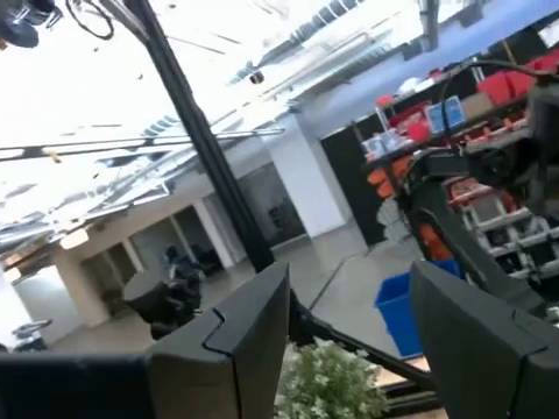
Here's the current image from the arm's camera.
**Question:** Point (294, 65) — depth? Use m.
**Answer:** approx. 4.835 meters

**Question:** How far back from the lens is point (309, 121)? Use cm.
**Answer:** approx. 543.6 centimeters

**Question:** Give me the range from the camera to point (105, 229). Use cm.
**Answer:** approx. 541.7 centimeters

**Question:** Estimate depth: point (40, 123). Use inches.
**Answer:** approx. 150.0 inches

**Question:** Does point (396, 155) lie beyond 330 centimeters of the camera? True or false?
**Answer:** false

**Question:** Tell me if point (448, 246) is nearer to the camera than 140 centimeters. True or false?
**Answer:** true

